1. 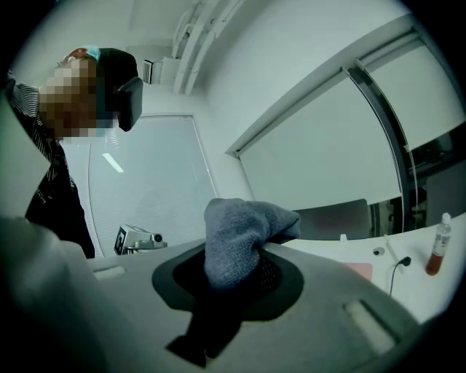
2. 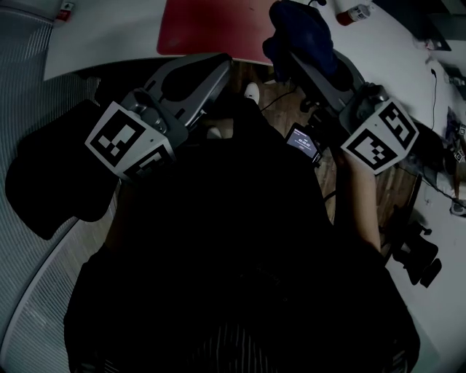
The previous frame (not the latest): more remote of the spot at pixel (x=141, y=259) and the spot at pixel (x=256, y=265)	the spot at pixel (x=256, y=265)
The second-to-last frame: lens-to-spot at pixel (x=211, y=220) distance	9.4 cm
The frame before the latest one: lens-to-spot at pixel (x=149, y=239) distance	19.3 cm
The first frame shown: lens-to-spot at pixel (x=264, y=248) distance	7.5 cm
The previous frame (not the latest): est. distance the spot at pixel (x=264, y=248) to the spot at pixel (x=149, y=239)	24.8 cm
